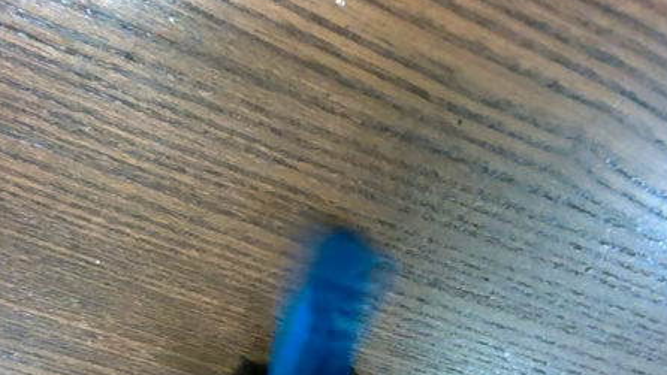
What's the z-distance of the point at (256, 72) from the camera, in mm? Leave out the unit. 73
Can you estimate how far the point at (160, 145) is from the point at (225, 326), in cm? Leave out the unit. 3.6
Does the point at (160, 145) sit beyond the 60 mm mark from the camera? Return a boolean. true
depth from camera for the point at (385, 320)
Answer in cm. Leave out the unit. 9.0
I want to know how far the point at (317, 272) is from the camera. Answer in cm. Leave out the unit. 8.5
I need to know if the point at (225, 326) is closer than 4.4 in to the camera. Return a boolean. true
